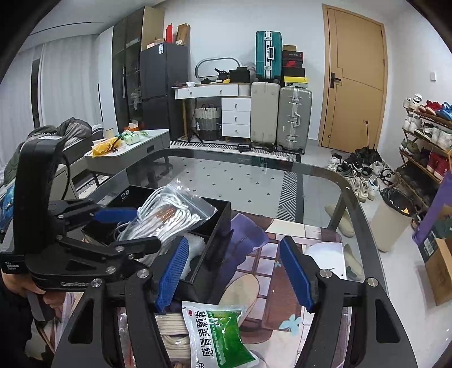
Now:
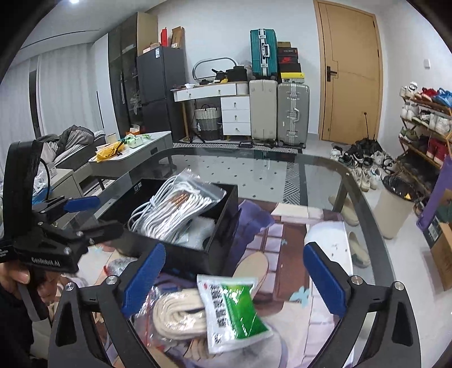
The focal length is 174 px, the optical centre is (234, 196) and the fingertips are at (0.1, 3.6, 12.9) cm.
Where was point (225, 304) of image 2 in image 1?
[210, 333]
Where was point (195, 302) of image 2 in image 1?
[180, 327]
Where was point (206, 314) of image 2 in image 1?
[190, 342]
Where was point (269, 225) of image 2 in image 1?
[262, 244]
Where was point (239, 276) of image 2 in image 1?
[226, 303]
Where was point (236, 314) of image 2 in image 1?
[221, 344]
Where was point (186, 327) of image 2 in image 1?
[170, 352]
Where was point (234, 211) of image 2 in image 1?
[226, 229]
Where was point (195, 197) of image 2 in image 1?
[183, 213]
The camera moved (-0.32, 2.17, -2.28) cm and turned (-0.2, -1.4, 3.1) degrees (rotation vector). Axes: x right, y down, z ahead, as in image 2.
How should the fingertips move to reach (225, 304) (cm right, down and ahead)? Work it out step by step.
In image 1: (210, 333)
Lens distortion: too large to triangulate
Depth ≈ 14.6 cm
Right of the camera ≈ -0.9 cm
Down from the camera ≈ 10.6 cm
From the fingertips = (right, down, depth) − fingertips = (-0.9, 10.6, 14.6) − (0.1, 3.6, 12.9) = (-1.0, 7.0, 1.7) cm
Between the fingers? no
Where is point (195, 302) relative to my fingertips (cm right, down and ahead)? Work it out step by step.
In image 1: (180, 327)
Lens distortion: too large to triangulate
Depth ≈ 15.2 cm
Right of the camera ≈ -4.0 cm
Down from the camera ≈ 10.9 cm
From the fingertips = (right, down, depth) − fingertips = (-4.0, 10.9, 15.2) − (0.1, 3.6, 12.9) = (-4.1, 7.3, 2.3) cm
Between the fingers? no
